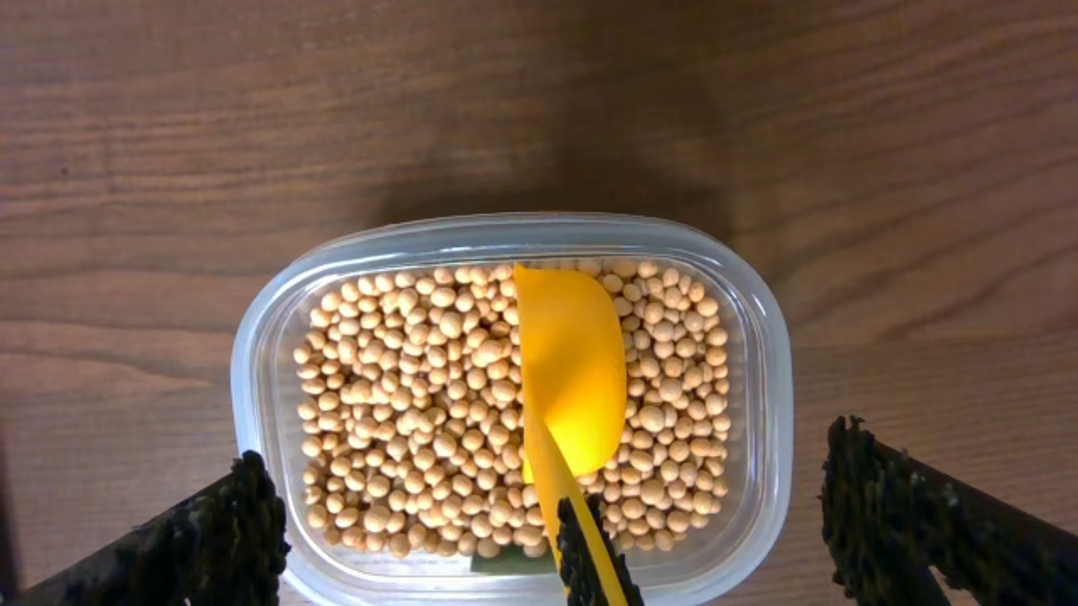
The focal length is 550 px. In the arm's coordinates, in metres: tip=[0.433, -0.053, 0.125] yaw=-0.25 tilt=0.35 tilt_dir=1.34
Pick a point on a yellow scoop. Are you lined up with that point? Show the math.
Yellow scoop: pixel (570, 329)
Spot straight below the gripper: (535, 420)
Error right in the image ≈ 0.009 m
Error up in the image ≈ 0.023 m
Image right, in the arm's axes = (cos(yaw), sin(yaw)) = (cos(-0.25), sin(-0.25)) = (0.969, -0.247)
Image up, in the arm's axes = (-sin(yaw), cos(yaw)) = (0.247, 0.969)
Move = error right × image right + error up × image up = 0.009 × (0.969, -0.247) + 0.023 × (0.247, 0.969) = (0.014, 0.020) m
New position = tip + move = (0.433, -0.053) + (0.014, 0.020) = (0.447, -0.033) m
Distance to move = √(0.014² + 0.020²) = 0.024 m
Lined up (within 0.02 m)? 0.024 ≥ 0.02, so no
